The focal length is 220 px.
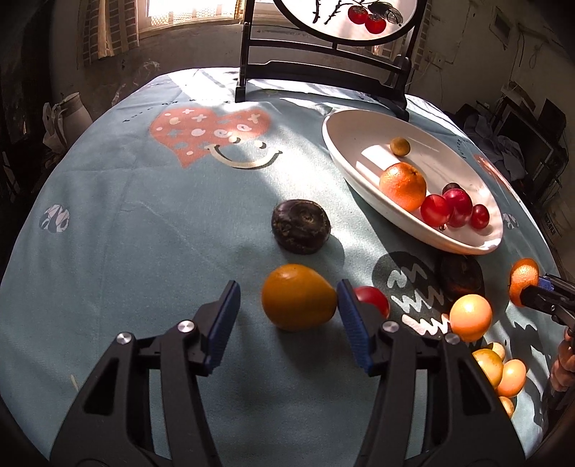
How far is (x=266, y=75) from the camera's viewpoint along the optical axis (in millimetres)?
351

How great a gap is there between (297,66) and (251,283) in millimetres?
413

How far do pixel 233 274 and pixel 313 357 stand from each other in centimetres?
7.2

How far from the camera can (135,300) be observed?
4.43 inches

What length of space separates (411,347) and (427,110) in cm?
70.4

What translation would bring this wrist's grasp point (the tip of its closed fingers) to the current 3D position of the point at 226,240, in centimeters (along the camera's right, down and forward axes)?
(-4.3, -2.6, 2.2)

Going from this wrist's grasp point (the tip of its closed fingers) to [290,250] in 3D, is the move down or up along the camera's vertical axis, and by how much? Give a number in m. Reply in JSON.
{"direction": "up", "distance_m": 0.019}

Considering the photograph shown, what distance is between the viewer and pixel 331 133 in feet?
0.73

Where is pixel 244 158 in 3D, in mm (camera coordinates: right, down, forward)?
(-43, -71, 213)

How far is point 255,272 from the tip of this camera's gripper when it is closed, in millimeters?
24

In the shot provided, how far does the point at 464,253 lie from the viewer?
14.2cm

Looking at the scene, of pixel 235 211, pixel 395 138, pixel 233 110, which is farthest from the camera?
pixel 233 110

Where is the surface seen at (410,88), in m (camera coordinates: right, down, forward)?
(0.664, -0.756, 0.884)

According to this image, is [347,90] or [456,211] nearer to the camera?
[456,211]

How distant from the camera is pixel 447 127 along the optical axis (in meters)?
0.42

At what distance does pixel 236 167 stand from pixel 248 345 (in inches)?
6.17

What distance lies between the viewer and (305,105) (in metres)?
0.31

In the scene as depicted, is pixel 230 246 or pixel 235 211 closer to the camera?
pixel 230 246

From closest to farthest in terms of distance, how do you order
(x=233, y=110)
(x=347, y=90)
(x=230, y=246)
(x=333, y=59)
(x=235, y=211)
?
(x=230, y=246)
(x=235, y=211)
(x=233, y=110)
(x=347, y=90)
(x=333, y=59)

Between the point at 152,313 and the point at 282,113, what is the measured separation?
0.29 m

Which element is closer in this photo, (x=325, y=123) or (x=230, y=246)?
(x=230, y=246)

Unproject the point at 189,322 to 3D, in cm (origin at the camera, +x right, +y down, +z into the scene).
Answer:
(-3.9, 3.8, 7.6)

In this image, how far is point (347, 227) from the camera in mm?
178

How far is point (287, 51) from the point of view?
0.76 m

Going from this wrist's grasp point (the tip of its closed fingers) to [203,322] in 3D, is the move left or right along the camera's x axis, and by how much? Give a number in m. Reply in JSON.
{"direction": "left", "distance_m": 0.034}

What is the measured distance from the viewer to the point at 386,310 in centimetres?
12.0

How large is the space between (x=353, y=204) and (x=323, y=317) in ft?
0.38
